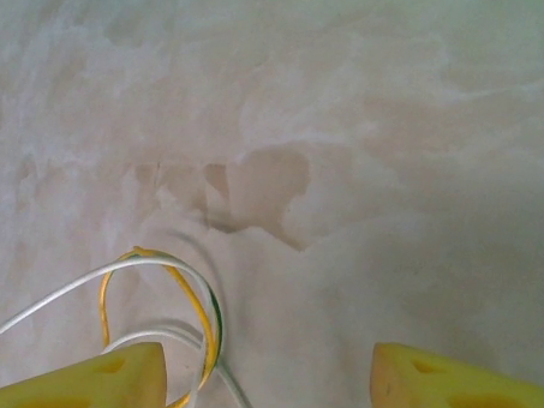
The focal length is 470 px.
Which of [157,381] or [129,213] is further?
[129,213]

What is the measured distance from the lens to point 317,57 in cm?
13.2

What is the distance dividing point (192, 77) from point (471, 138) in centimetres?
9.9

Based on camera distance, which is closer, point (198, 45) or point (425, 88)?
point (425, 88)

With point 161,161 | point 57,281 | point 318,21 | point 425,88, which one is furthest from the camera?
point 57,281

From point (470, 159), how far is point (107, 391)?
0.270ft

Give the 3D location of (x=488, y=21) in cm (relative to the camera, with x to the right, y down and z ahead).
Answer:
(4.8, -4.1, 10.4)

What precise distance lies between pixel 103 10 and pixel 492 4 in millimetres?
175

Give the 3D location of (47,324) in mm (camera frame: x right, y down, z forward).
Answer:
(-89, 48, 186)

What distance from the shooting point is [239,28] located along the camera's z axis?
0.154 m

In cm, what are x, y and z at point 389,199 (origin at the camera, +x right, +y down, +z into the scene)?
(2.7, -0.1, 11.0)

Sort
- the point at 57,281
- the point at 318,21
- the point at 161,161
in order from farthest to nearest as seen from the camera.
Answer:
1. the point at 57,281
2. the point at 161,161
3. the point at 318,21

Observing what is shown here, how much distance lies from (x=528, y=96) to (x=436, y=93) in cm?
2.0

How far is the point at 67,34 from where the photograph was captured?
23.2 cm

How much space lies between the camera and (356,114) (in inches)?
4.74

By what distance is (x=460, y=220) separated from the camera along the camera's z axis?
99 mm

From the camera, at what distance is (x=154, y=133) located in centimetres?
17.0

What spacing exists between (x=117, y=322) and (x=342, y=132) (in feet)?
0.326

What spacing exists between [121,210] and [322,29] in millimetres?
95

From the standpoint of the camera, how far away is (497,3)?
0.104m

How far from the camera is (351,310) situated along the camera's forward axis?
0.361 ft

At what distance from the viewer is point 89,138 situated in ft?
0.647

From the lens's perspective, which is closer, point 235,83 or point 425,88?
point 425,88
